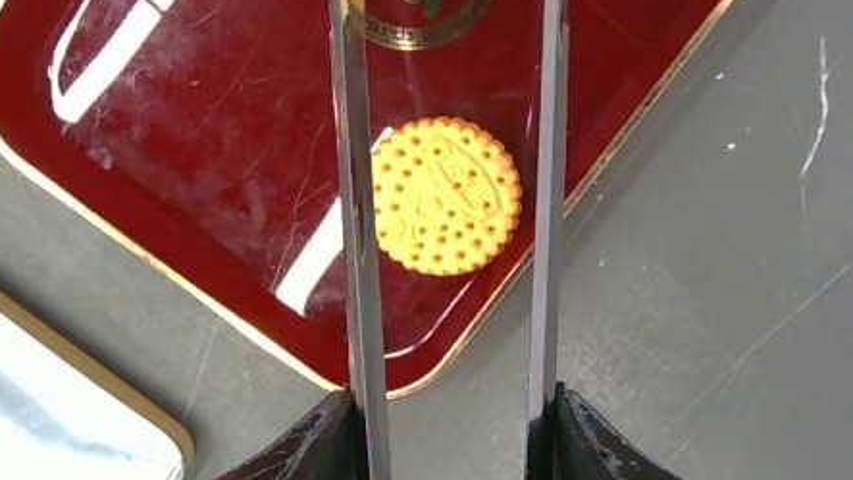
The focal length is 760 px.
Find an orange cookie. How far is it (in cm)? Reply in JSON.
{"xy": [445, 176], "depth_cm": 22.3}
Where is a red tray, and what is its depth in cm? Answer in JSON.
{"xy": [151, 60], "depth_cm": 23.2}
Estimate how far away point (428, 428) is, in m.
0.257
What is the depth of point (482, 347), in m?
0.249
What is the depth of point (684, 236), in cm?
23.8
